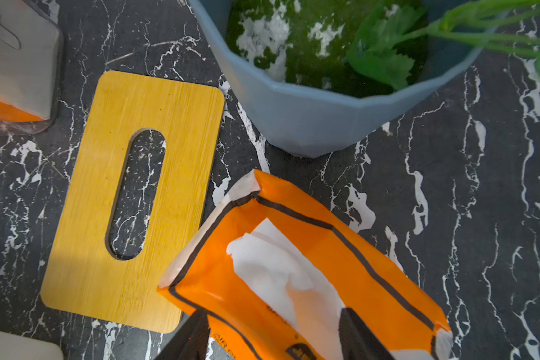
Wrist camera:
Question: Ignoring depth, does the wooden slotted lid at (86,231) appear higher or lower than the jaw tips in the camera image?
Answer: In the camera image, the wooden slotted lid at (86,231) appears higher than the jaw tips.

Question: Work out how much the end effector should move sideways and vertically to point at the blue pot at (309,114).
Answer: Needs 1.4 centimetres to the right and 7.3 centimetres up to point at the blue pot.

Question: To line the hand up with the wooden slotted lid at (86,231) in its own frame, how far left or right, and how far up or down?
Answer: The alignment correction needed for the wooden slotted lid at (86,231) in gripper coordinates is 17.1 centimetres to the left and 3.0 centimetres down.

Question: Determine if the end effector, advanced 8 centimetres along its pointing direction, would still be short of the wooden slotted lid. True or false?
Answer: True

